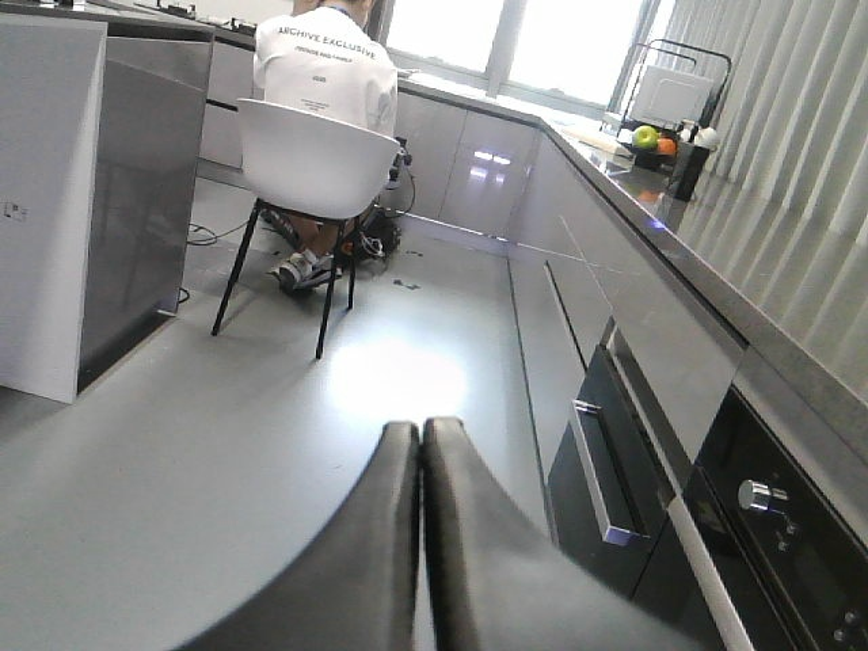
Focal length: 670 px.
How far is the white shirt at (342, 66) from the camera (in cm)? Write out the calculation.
True span ≈ 44.5 cm
Endpoints: (256, 42), (397, 82)
Apparent span = √((397 - 256)² + (82 - 42)²) = 147 px
Distance from the camera = focal length · true span / apparent span = 670 · 44.5 / 147 = 202.8 cm
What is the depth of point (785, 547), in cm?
66.6
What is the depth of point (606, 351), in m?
1.446
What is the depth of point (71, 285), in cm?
159.1
